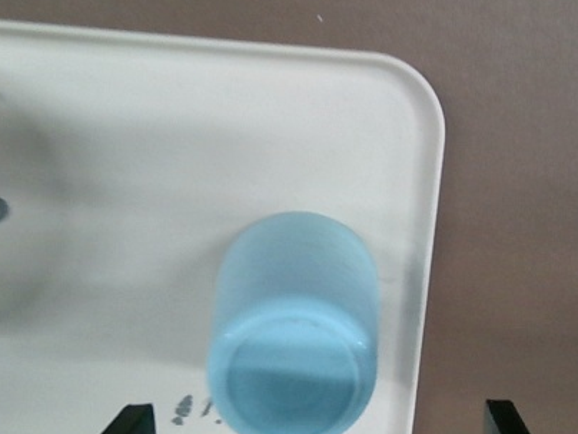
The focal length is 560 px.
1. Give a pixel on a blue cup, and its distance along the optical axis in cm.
292,347, 17.5 cm
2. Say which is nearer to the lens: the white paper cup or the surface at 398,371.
I don't see a white paper cup.
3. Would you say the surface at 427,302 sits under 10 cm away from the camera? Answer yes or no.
No.
